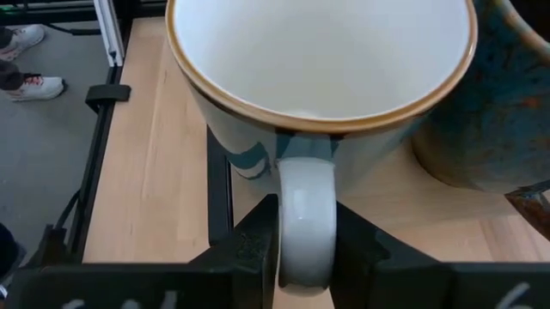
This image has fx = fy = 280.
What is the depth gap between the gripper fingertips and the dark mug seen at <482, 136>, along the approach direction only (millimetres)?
about 22 millimetres

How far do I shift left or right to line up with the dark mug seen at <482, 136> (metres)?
right: 0.081 metres

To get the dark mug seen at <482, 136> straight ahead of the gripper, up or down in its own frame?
up

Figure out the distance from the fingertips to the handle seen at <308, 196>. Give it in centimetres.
about 3.2 centimetres

